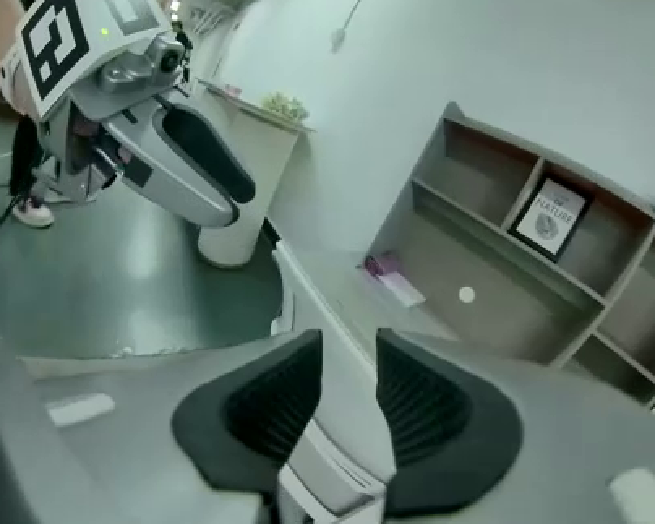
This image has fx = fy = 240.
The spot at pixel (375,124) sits 920 mm from the camera.
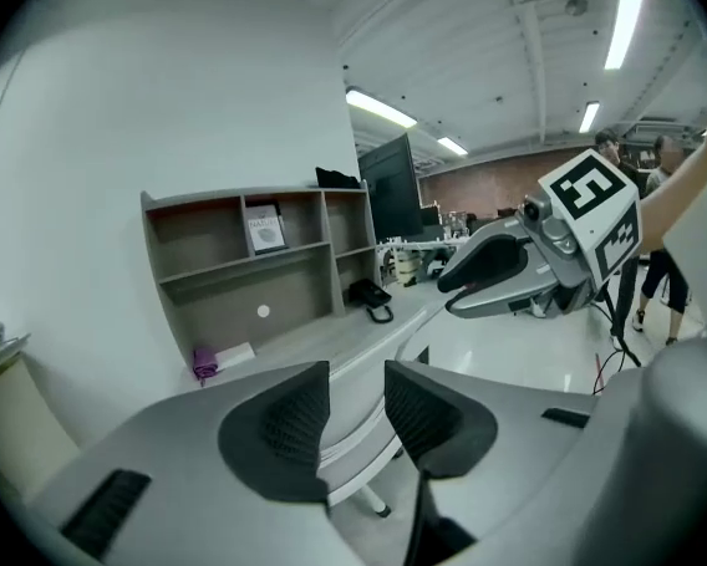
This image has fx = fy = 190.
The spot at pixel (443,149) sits 3751 mm from the camera.
